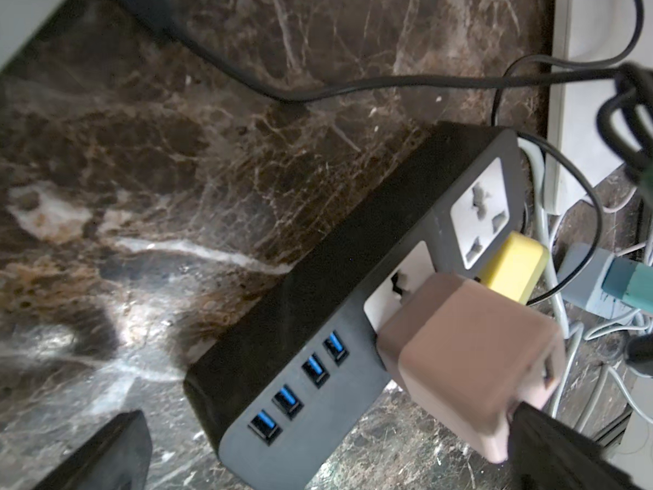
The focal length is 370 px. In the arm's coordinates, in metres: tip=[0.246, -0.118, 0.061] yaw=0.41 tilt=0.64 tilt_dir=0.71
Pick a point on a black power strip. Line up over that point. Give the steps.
Black power strip: pixel (290, 378)
Spot straight below the gripper: (283, 382)
Offset right in the picture ≈ 0.002 m
Offset up in the picture ≈ 0.000 m
Picture right, in the arm's axes = (cos(yaw), sin(yaw)) = (cos(0.41), sin(0.41)) = (0.917, 0.399)
Picture up, in the arm's axes = (-sin(yaw), cos(yaw)) = (-0.399, 0.917)
Move = offset right · picture right + offset up · picture up = 0.002 · (0.917, 0.399) + 0.000 · (-0.399, 0.917) = (0.002, 0.001) m
Target = tip + move = (0.246, -0.118) + (0.002, 0.001) = (0.248, -0.117) m
Distance to move = √(0.002² + 0.001²) = 0.002 m
Already lined up (within 0.02 m)? 0.002 < 0.02, so yes
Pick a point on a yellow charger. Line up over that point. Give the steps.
Yellow charger: pixel (513, 270)
Spot straight below the gripper: (283, 382)
Offset right in the picture ≈ 0.134 m
Offset up in the picture ≈ 0.000 m
Picture right, in the arm's axes = (cos(yaw), sin(yaw)) = (cos(0.41), sin(0.41)) = (0.917, 0.399)
Picture up, in the arm's axes = (-sin(yaw), cos(yaw)) = (-0.399, 0.917)
Move = offset right · picture right + offset up · picture up = 0.134 · (0.917, 0.399) + 0.000 · (-0.399, 0.917) = (0.123, 0.053) m
Target = tip + move = (0.246, -0.118) + (0.123, 0.053) = (0.369, -0.065) m
Distance to move = √(0.123² + 0.053²) = 0.134 m
Already lined up (within 0.02 m)? 0.134 ≥ 0.02, so no
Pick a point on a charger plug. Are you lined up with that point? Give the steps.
Charger plug: pixel (469, 350)
Spot straight below the gripper: (283, 382)
Offset right in the picture ≈ 0.047 m
Offset up in the picture ≈ 0.009 m
Picture right, in the arm's axes = (cos(yaw), sin(yaw)) = (cos(0.41), sin(0.41)) = (0.917, 0.399)
Picture up, in the arm's axes = (-sin(yaw), cos(yaw)) = (-0.399, 0.917)
Move = offset right · picture right + offset up · picture up = 0.047 · (0.917, 0.399) + 0.009 · (-0.399, 0.917) = (0.040, 0.027) m
Target = tip + move = (0.246, -0.118) + (0.040, 0.027) = (0.286, -0.091) m
Distance to move = √(0.040² + 0.027²) = 0.048 m
Lined up (within 0.02 m)? 0.048 ≥ 0.02, so no
